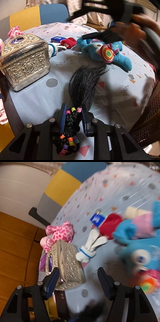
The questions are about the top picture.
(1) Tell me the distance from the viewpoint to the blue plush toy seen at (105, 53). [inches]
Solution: 8.7 in
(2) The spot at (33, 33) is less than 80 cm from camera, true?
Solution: Yep
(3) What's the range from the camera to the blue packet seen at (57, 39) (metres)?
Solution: 0.318 m
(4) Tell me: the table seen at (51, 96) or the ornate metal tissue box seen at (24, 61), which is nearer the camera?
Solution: The ornate metal tissue box
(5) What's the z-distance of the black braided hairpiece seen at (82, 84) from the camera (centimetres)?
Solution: 11.4 cm
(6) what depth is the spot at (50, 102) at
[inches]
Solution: 5.8 in
